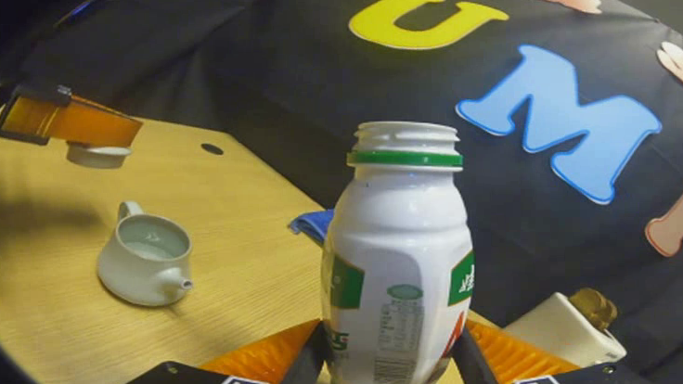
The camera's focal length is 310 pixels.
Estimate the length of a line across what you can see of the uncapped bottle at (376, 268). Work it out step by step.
Actual size ≈ 5.6 cm
Edges: (323, 268), (474, 268)
Size in the image = 474 - 323 = 151 px
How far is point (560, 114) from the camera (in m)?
0.45
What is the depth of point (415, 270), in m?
0.10
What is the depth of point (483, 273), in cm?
56.6
